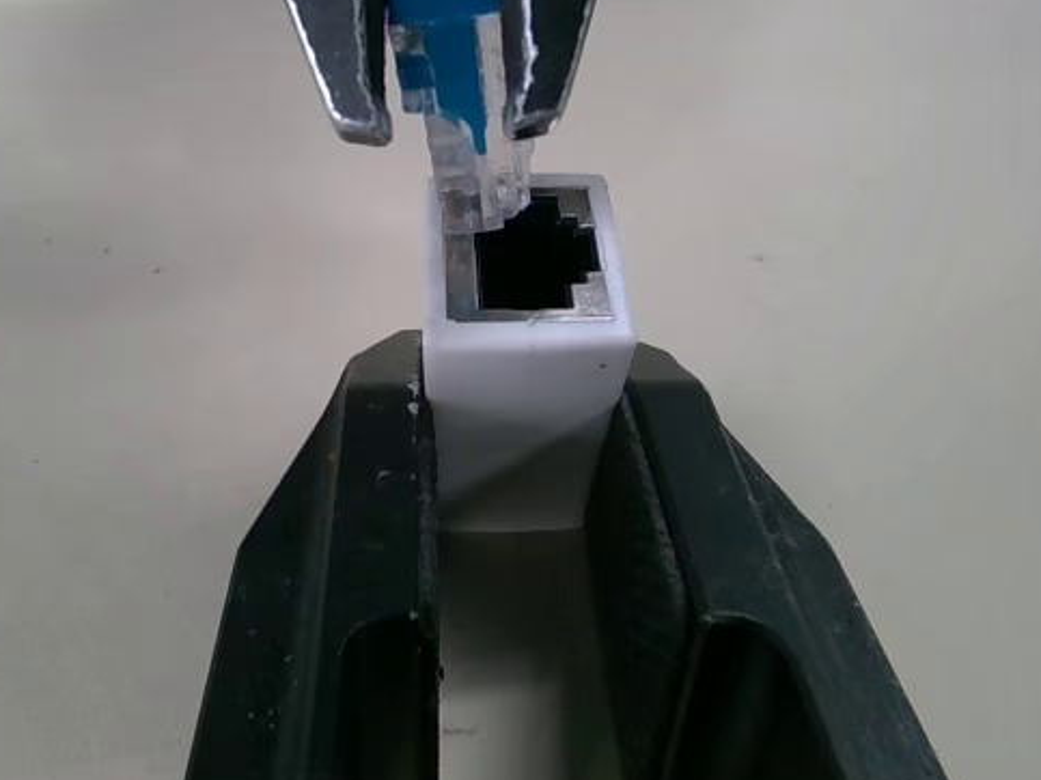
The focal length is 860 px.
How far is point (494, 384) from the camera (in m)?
0.075
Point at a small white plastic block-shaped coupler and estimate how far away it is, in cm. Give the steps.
Pixel: (531, 341)
Endpoints: (423, 353), (632, 353)
Apparent span = 632 − 423 = 209 px
Physical span ≈ 1.8 cm
Distance from the camera = focal length × physical span ÷ apparent span = 860 × 1.8 ÷ 209 = 7.4 cm
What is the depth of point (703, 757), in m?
0.064
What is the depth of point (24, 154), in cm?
13.1
